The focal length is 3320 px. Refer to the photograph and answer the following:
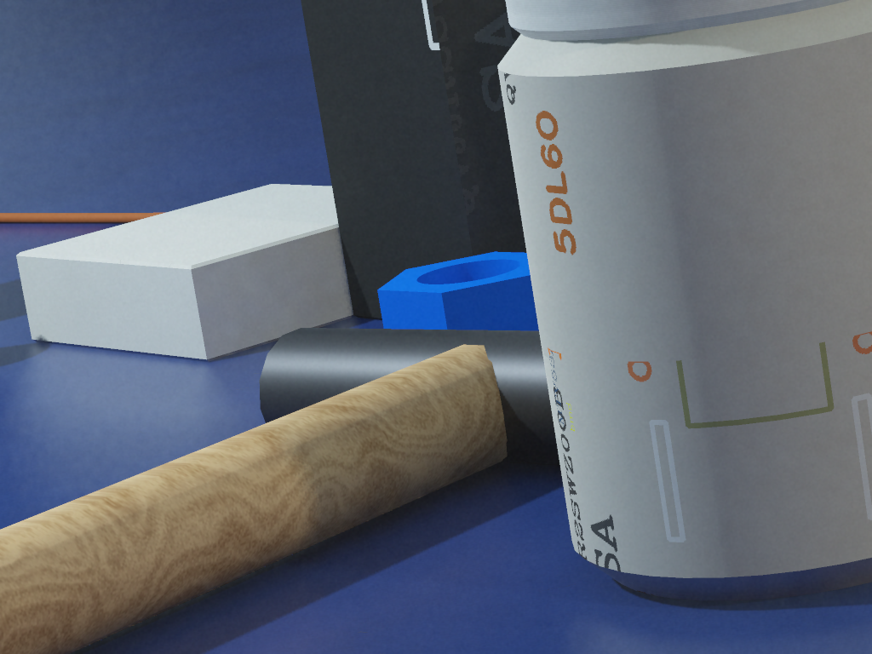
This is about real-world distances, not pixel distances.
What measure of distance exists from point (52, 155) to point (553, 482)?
0.653m

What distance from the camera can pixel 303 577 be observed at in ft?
2.015

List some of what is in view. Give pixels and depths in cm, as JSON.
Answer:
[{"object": "hammer", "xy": [279, 477], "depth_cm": 61.3}]

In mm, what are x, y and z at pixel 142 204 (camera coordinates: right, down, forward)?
(-98, -41, 1111)

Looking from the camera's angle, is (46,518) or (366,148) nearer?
(46,518)

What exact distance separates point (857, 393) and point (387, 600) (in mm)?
99

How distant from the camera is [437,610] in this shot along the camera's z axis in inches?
22.78

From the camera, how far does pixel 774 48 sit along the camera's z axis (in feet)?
1.738

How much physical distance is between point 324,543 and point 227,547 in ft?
0.125

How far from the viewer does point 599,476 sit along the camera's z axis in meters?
0.561

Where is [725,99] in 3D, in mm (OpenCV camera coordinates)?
(46, -36, 531)

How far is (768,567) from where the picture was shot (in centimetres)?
54.6

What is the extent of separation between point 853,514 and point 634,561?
0.039 metres

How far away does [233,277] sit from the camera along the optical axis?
0.831m

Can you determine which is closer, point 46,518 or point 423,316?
point 46,518

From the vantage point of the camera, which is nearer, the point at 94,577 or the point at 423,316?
the point at 94,577

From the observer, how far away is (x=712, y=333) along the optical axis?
1.770 ft

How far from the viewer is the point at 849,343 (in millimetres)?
540
